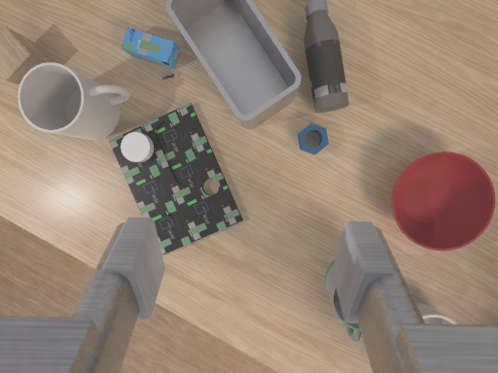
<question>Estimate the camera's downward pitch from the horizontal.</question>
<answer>85 deg</answer>
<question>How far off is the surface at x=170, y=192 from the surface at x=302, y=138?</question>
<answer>20.9 cm</answer>
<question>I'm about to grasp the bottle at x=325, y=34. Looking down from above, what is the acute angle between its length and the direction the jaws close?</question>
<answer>79 deg</answer>
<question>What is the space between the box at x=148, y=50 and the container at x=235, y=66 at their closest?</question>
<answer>1.4 cm</answer>
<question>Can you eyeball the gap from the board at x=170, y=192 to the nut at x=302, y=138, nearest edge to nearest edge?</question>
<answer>12.0 cm</answer>
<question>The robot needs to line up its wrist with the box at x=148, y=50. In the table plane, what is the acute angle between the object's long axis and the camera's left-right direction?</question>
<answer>18 deg</answer>
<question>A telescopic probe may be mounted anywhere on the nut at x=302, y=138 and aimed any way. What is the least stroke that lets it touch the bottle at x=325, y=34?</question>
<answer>1.6 cm</answer>
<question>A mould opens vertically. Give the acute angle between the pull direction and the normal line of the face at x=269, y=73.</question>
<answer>0 deg</answer>
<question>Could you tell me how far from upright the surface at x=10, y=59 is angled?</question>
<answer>90 deg</answer>
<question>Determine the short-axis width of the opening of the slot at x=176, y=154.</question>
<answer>3.6 cm</answer>
